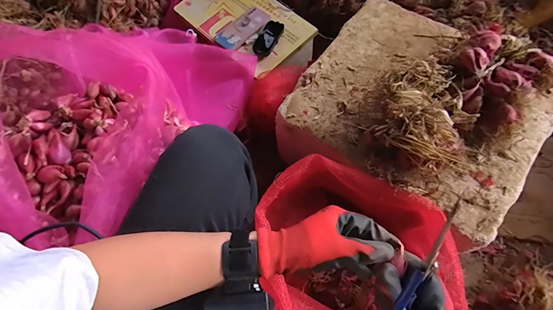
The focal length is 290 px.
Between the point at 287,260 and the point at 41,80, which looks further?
the point at 41,80

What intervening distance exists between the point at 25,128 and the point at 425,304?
58.2cm

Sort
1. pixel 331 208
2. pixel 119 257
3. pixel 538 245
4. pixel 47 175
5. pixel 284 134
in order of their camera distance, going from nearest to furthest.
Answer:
1. pixel 119 257
2. pixel 331 208
3. pixel 47 175
4. pixel 284 134
5. pixel 538 245

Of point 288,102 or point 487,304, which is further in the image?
point 487,304

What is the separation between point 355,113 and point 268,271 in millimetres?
370

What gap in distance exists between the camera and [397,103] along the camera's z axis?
45.8 cm

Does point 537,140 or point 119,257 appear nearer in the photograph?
point 119,257

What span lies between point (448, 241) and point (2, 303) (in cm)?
49.5

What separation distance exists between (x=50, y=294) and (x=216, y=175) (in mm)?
190

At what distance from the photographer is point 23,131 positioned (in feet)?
1.424

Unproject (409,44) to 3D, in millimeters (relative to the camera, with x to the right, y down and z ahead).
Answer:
(285, -238, 617)

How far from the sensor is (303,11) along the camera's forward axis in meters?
0.939

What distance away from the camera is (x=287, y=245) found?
0.302m

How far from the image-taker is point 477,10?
0.760m

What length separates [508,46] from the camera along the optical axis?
19.29 inches

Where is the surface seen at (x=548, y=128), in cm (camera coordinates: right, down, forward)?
(50.5, -4.9, 53.2)

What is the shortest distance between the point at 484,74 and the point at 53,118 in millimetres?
725

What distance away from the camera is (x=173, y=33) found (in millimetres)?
733

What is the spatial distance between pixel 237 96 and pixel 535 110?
616mm

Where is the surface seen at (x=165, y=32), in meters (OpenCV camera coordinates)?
(-0.279, -0.309, 0.722)

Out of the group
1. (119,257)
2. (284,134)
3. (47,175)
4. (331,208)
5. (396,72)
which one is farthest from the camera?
(284,134)

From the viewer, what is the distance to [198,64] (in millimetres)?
785

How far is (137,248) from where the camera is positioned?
0.962ft
